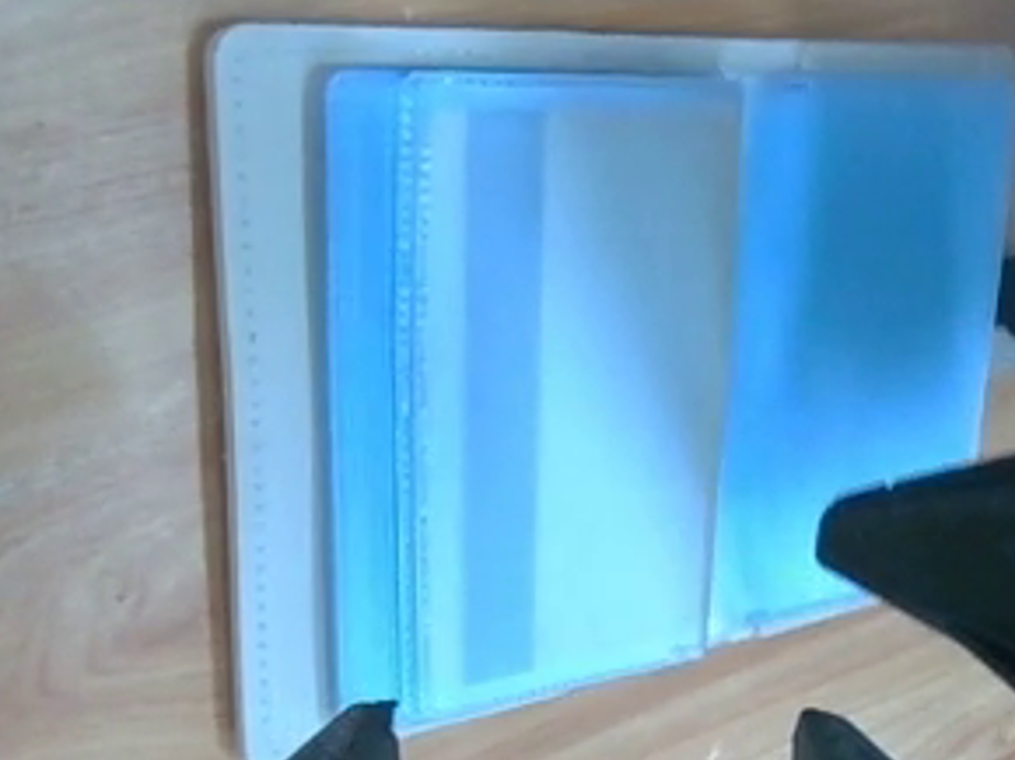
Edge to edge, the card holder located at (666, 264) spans 9.5 centimetres.
